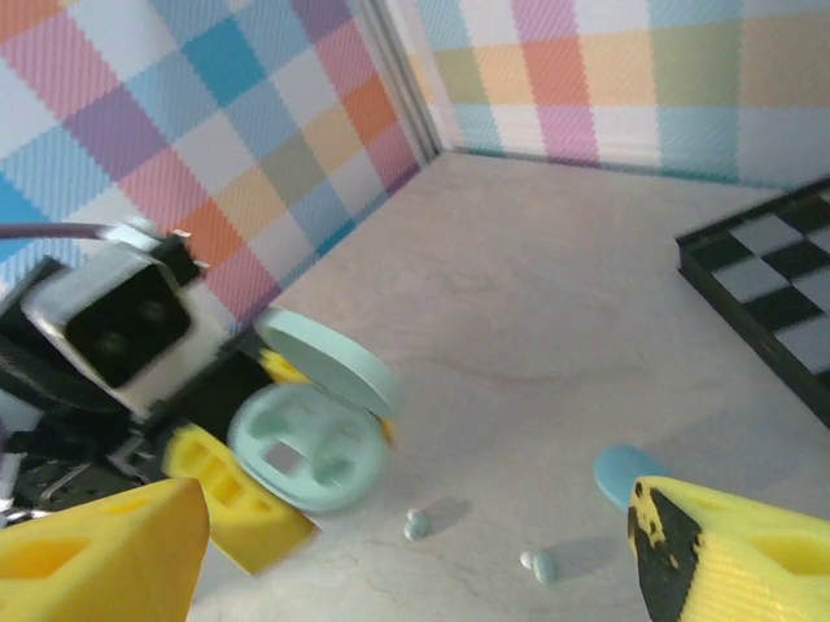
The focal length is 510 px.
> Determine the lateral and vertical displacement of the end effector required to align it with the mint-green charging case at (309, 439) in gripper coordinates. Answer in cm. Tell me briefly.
Shift 3.5 cm left and 4.1 cm down.
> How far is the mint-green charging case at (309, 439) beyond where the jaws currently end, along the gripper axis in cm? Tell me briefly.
About 6.6 cm, forward only.
